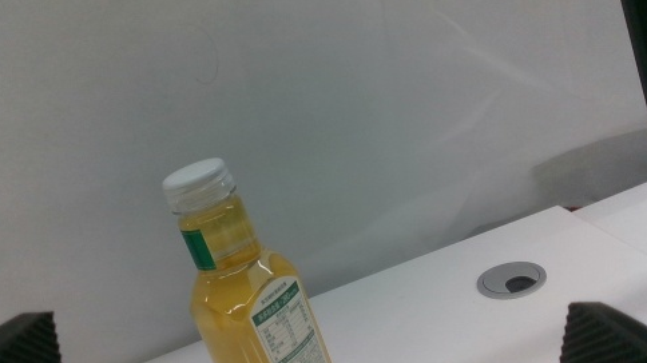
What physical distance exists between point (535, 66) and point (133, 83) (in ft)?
1.317

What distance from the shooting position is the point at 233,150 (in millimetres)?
567

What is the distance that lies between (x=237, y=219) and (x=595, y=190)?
0.495m

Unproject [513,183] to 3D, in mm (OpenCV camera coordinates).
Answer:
(203, 2, 662)

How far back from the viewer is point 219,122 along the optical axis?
0.557 meters

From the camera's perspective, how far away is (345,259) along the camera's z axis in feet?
2.052

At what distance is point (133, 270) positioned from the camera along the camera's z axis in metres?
0.570

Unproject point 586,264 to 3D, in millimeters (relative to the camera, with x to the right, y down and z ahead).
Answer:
(212, 68, 506)

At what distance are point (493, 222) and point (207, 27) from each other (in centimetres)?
36.3

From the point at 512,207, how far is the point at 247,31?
340 mm

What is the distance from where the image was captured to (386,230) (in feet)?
2.071

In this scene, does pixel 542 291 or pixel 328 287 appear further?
pixel 328 287

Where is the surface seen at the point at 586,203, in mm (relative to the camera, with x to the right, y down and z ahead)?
(289, 25, 691)

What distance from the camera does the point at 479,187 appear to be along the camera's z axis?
25.63 inches

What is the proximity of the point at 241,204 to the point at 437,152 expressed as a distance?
0.327 m

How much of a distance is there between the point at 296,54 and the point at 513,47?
22.6 cm

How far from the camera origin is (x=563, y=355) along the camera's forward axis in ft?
0.398

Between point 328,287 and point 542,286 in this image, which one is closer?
point 542,286

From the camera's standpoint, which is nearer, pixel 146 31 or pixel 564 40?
pixel 146 31

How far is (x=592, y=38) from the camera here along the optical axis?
65.0cm

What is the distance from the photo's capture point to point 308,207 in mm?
602
